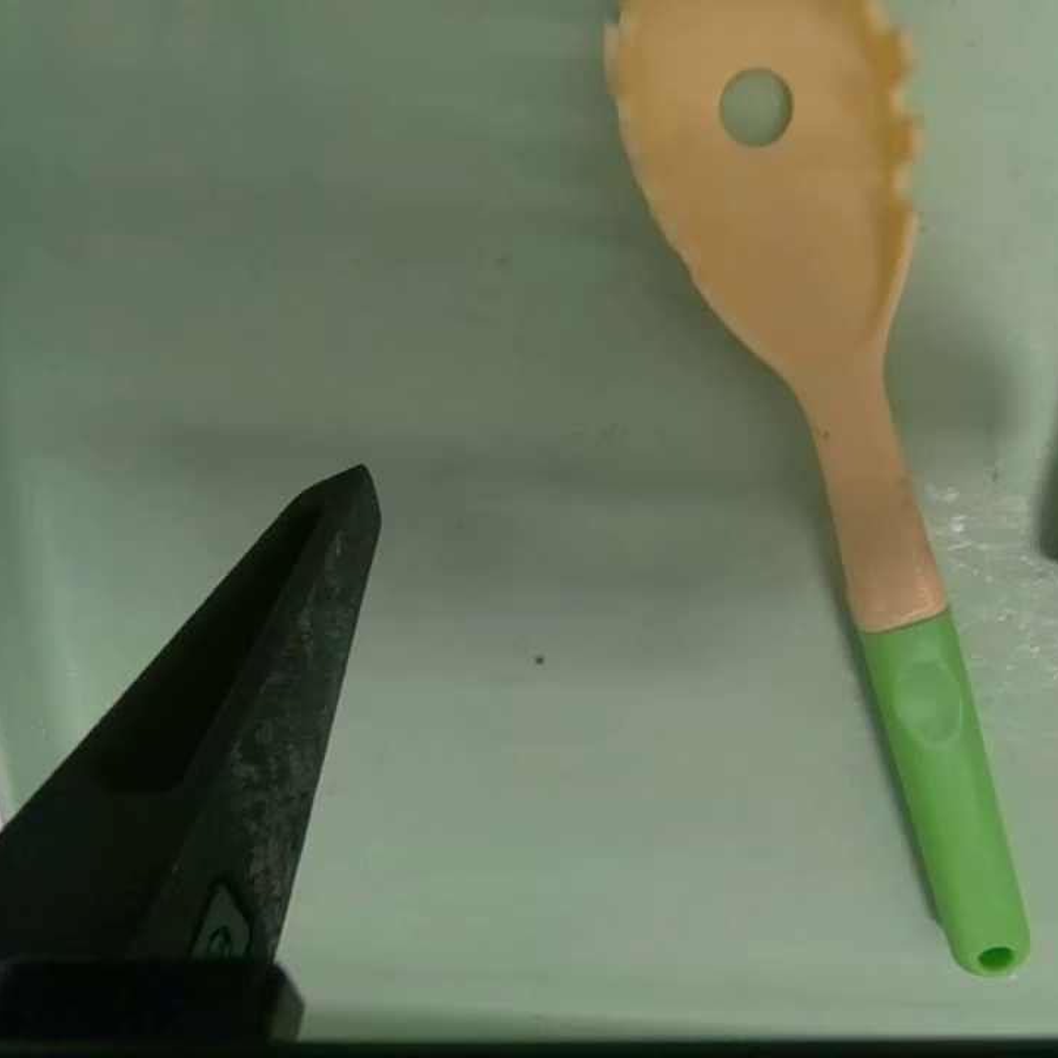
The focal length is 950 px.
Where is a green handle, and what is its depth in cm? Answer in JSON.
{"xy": [919, 673], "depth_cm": 14.4}
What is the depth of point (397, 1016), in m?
0.185
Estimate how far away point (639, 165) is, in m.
0.123
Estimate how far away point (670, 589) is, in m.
0.153
